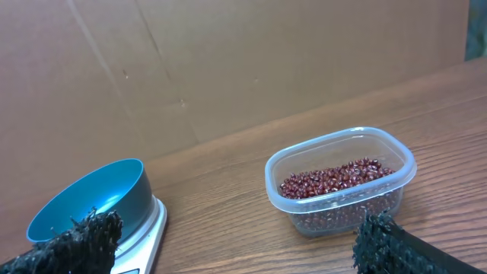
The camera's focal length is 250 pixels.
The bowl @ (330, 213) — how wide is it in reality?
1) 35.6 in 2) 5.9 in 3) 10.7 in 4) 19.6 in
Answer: 2
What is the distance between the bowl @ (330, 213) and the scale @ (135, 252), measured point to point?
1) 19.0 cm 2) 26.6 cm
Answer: 2
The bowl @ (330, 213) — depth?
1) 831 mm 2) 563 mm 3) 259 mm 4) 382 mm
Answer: 3
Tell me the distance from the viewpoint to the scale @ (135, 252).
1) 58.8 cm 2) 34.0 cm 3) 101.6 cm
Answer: 2
